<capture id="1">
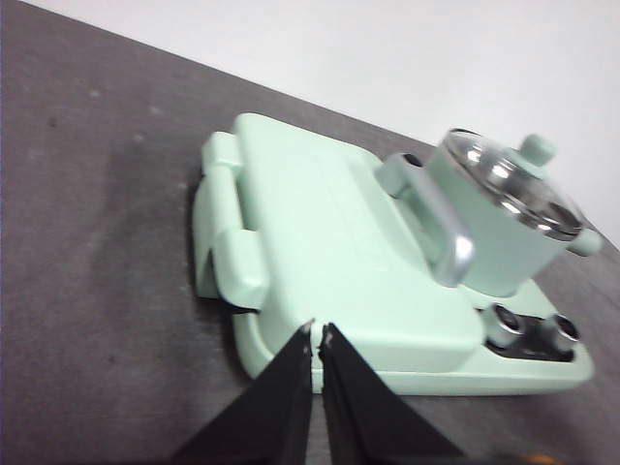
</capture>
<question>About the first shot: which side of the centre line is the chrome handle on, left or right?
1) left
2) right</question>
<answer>2</answer>
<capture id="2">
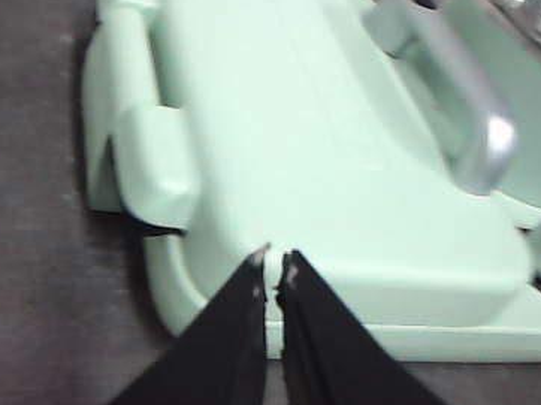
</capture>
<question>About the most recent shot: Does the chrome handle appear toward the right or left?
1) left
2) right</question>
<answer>2</answer>
